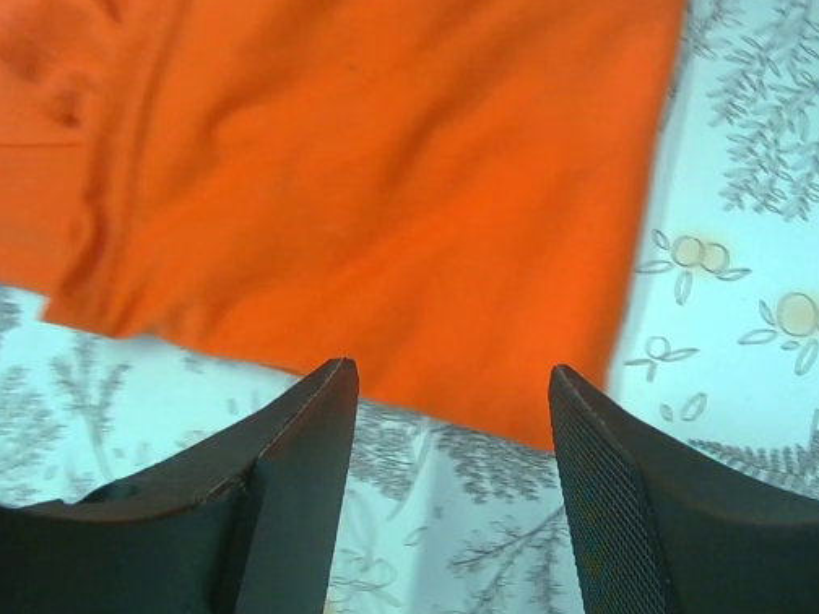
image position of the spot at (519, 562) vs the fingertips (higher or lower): lower
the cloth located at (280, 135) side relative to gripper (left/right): left
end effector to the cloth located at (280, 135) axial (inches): 4.1
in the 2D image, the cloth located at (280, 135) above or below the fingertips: above
